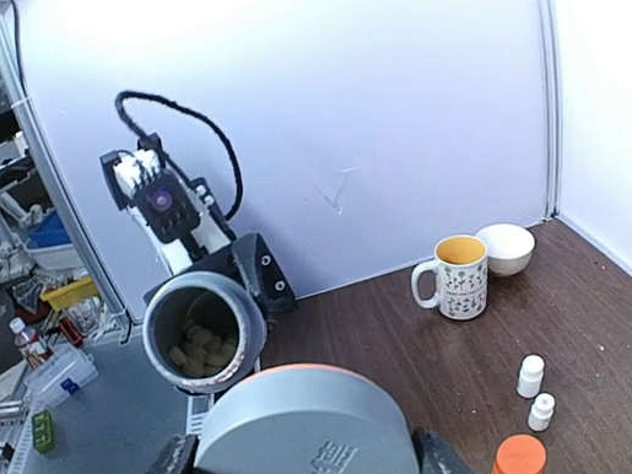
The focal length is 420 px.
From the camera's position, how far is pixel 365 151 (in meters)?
0.777

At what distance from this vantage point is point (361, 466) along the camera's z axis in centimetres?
7.7

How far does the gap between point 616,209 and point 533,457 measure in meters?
0.581

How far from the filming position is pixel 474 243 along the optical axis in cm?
65.3

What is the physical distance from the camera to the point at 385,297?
0.767 m

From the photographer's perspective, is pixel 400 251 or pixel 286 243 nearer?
pixel 286 243

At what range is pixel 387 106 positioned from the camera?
0.743 metres

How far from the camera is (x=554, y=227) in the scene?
2.702 feet

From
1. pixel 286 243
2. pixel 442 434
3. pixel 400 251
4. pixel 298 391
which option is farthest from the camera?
pixel 400 251

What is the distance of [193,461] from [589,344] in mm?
663

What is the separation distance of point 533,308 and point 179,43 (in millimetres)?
753

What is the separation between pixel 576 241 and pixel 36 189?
1.509 metres

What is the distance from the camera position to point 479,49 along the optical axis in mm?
718

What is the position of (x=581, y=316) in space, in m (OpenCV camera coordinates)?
(0.448, 0.134, 0.598)

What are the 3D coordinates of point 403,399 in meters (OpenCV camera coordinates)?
(0.127, 0.234, 0.563)

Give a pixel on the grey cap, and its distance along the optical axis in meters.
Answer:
[306, 458], 0.075 meters

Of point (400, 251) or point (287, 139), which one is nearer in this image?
point (287, 139)

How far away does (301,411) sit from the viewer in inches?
2.88
